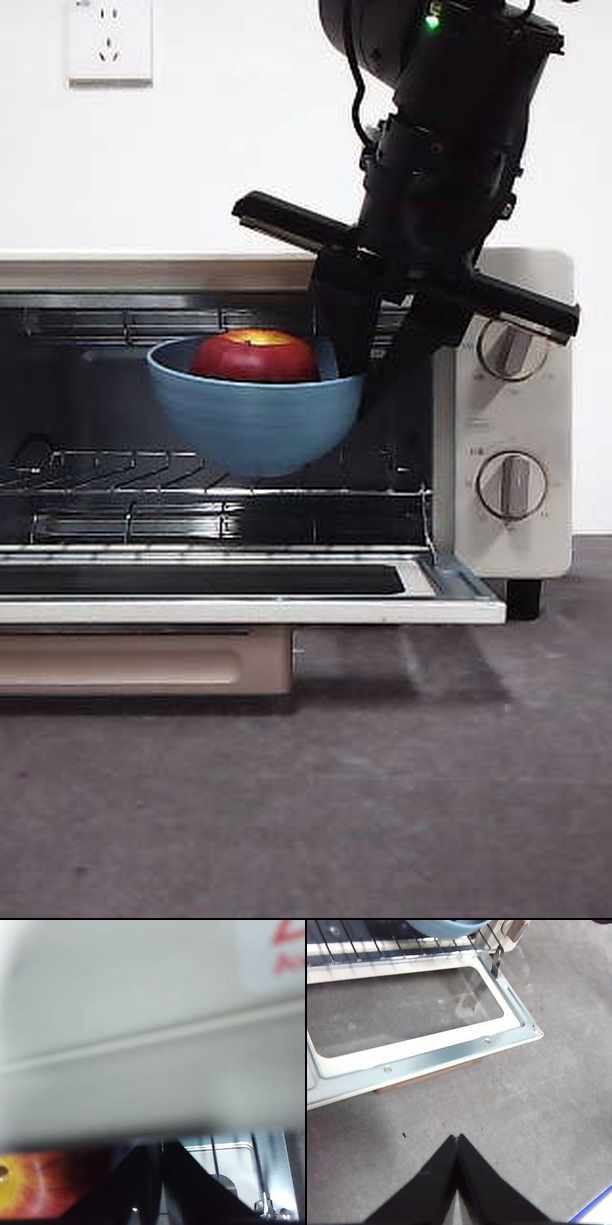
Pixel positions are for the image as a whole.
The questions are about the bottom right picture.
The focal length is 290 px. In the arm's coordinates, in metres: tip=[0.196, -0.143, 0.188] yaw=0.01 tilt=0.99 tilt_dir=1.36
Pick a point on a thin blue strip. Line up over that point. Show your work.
Thin blue strip: at (599, 1197)
Spot straight below the gripper: (399, 1209)
Offset right in the image ≈ 0.231 m
Offset up in the image ≈ 0.024 m
Image right, in the arm's axes = (cos(yaw), sin(yaw)) = (cos(0.01), sin(0.01)) = (1.000, 0.010)
Image up, in the arm's axes = (-sin(yaw), cos(yaw)) = (-0.010, 1.000)
Move = offset right × image right + offset up × image up = 0.231 × (1.000, 0.010) + 0.024 × (-0.010, 1.000) = (0.231, 0.026) m
Target = tip + move = (0.196, -0.143) + (0.231, 0.026) = (0.427, -0.117) m
Length of the move = √(0.231² + 0.026²) = 0.232 m
Lined up before moving (within 0.02 m)? 0.232 ≥ 0.02, so no
